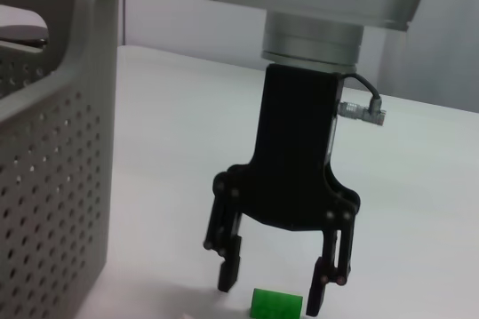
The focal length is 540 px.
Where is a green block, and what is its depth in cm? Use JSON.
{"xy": [277, 307], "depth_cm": 34.0}
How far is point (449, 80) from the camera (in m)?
0.82
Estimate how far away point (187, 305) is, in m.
0.34
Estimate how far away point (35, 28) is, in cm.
42.3
